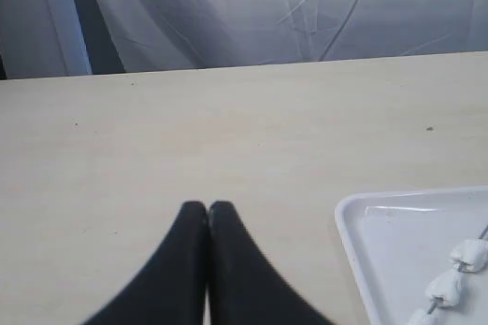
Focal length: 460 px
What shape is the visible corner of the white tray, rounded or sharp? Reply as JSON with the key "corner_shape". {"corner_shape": "rounded"}
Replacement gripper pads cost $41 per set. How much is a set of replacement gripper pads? A set of replacement gripper pads costs $41.
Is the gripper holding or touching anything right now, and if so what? The gripper doesn't appear to be holding anything.
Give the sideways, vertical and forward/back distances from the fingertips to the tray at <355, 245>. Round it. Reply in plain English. Your fingertips get to the tray at <355, 245> if you move the hand 4 inches to the right, 6 inches down and 8 inches forward.
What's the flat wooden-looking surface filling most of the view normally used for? It looks like a tabletop, normally used for putting things on while working.
